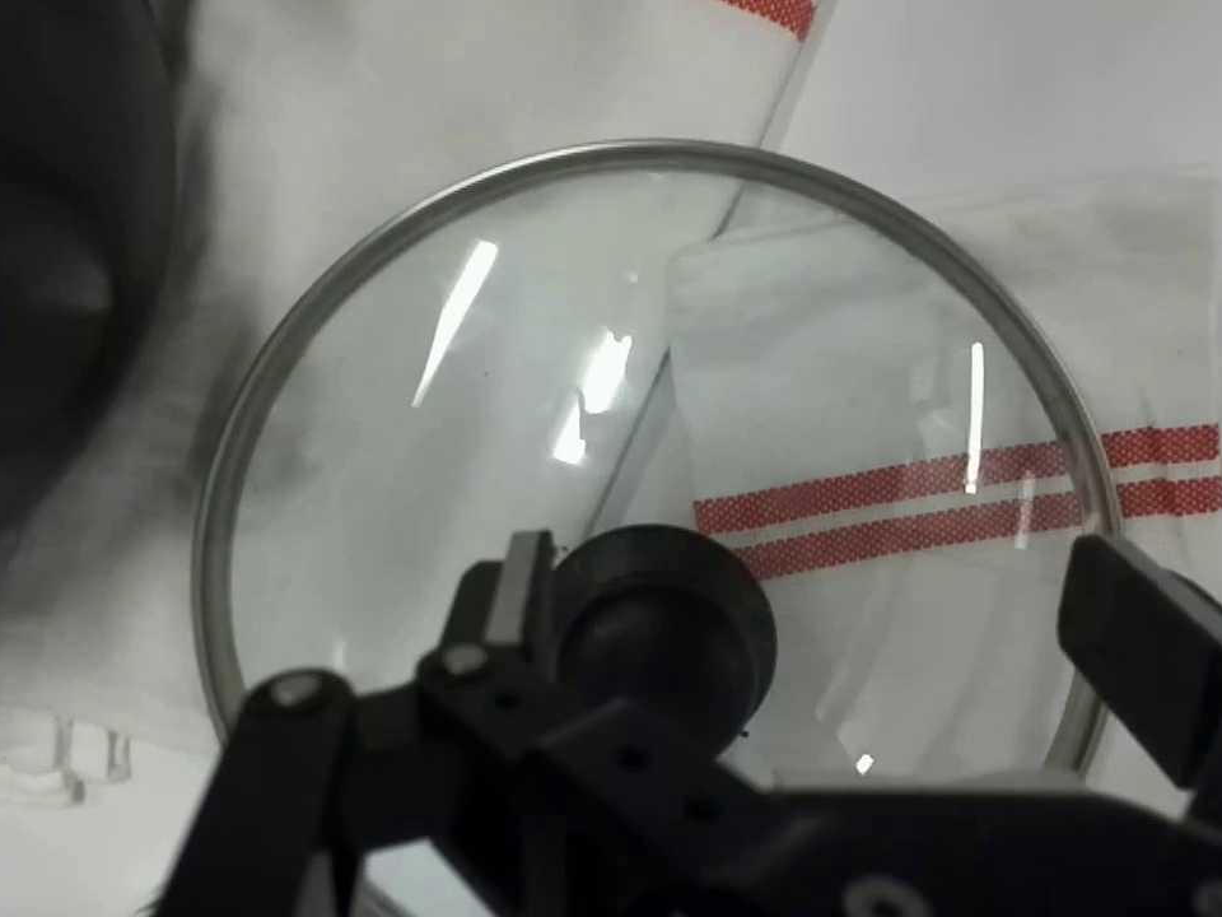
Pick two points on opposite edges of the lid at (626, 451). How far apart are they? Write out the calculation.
True size ~ 24.0 cm
Opposite edges: (234, 408), (1112, 505)
Size in pixels = sqrt((1112 - 234)**2 + (505 - 408)**2) = 883 px
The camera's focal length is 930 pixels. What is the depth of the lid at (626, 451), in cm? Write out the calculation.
Distance from the camera = focal length * true size / size in pixels = 930 * 24.0 / 883 = 25.3 cm
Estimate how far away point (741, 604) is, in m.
0.213
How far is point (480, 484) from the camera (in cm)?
25.7
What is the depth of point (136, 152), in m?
0.212
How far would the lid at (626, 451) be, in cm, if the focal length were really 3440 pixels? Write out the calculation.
Distance from the camera = focal length * true size / size in pixels = 3440 * 24.0 / 883 = 93.5 cm
